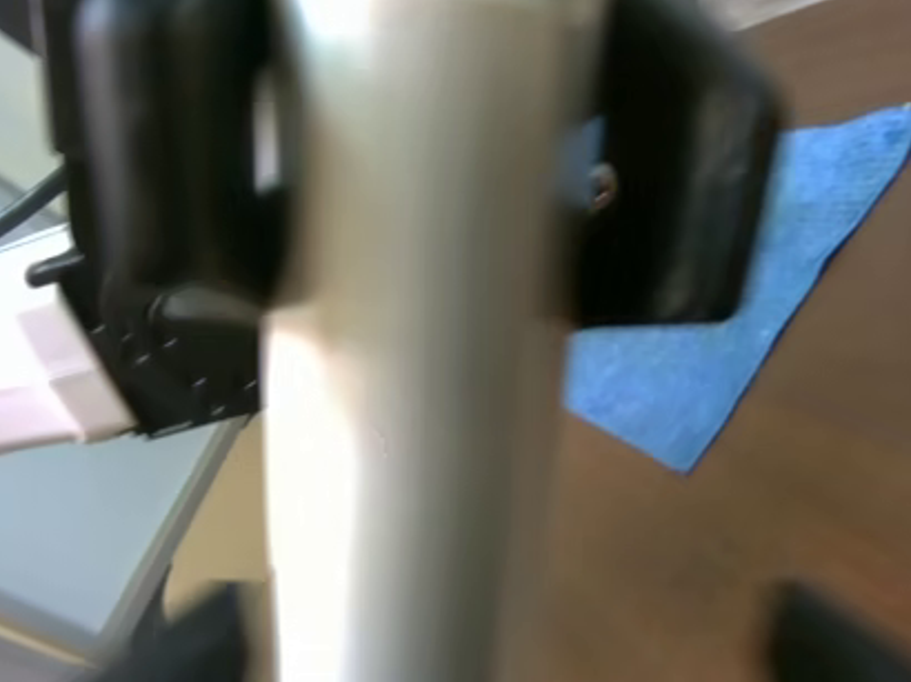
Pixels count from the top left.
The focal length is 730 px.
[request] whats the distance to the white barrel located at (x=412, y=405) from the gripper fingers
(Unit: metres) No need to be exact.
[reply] 0.04 m
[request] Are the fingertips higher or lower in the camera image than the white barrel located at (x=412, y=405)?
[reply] lower
